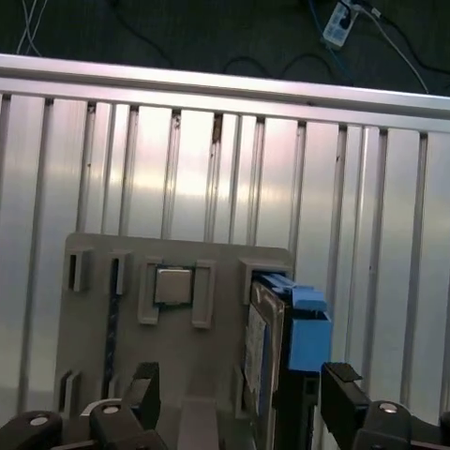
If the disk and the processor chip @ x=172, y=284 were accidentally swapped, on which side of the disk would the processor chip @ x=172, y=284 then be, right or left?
right
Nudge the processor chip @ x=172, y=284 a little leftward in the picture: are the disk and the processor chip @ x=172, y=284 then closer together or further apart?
further apart
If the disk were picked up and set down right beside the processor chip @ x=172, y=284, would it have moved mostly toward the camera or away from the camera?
away from the camera
